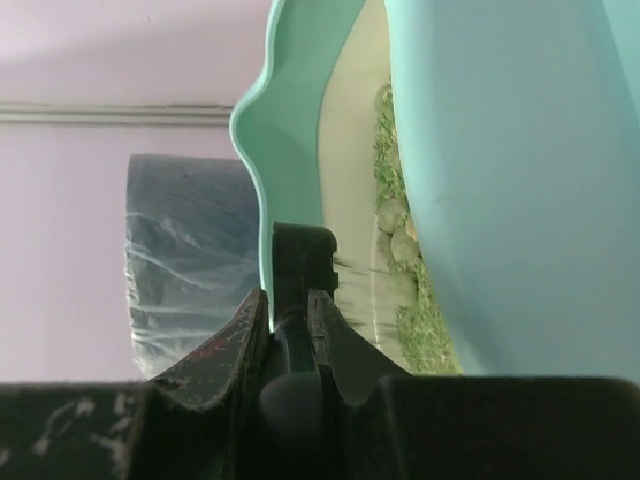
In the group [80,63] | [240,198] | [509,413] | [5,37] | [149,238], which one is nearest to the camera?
[509,413]

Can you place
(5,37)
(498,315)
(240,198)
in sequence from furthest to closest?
1. (5,37)
2. (240,198)
3. (498,315)

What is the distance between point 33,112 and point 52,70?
0.131 meters

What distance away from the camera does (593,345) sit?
0.411 ft

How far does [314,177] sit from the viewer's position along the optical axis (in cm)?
44.0

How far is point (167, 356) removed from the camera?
0.426 meters

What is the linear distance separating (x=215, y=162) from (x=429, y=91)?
38.5 centimetres

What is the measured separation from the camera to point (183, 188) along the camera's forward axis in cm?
44.4

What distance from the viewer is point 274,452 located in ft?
0.250

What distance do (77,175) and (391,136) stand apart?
0.681 m

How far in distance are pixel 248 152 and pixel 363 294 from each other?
0.170 metres

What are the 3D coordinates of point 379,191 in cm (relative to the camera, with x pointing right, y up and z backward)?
(5.8, 4.8, -44.4)

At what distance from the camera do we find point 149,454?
0.116ft

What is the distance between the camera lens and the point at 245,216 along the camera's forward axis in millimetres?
448

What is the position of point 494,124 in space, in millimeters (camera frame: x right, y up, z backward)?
(52, 34, -134)

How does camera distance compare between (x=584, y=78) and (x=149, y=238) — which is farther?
(x=149, y=238)

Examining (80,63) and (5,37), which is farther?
(80,63)

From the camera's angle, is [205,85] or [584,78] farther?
[205,85]

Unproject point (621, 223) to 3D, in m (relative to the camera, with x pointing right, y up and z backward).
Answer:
(0.087, 0.005, -0.131)

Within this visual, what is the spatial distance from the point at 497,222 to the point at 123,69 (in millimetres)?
812

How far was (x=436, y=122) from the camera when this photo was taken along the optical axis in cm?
13.4

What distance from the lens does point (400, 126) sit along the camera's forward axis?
0.475ft
